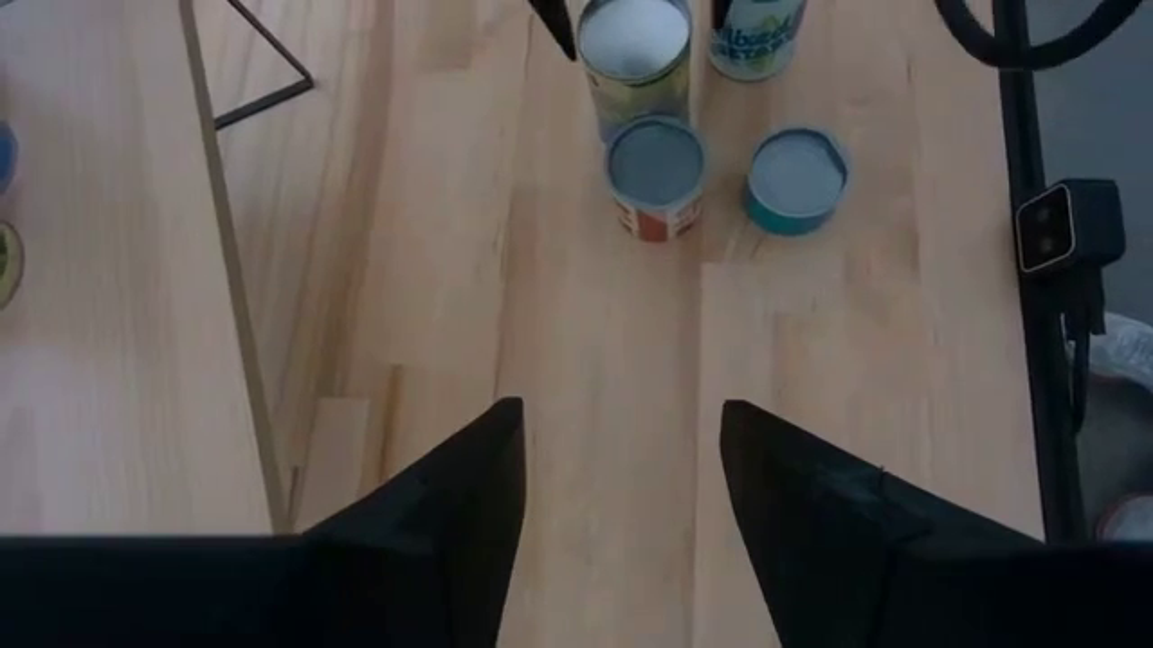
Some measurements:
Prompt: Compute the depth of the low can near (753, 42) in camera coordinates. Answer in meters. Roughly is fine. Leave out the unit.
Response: 0.39

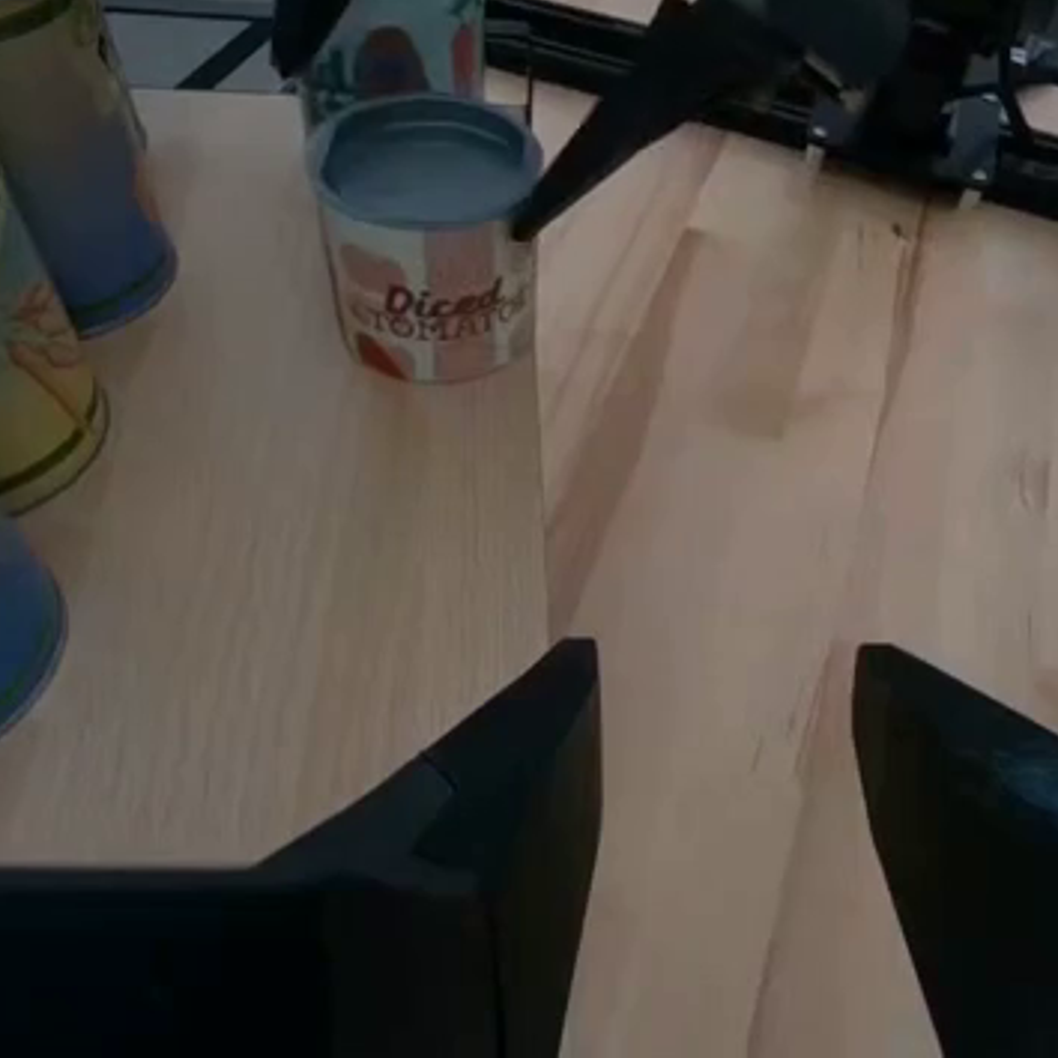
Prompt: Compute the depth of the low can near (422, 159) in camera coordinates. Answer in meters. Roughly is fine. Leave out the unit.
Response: 0.27

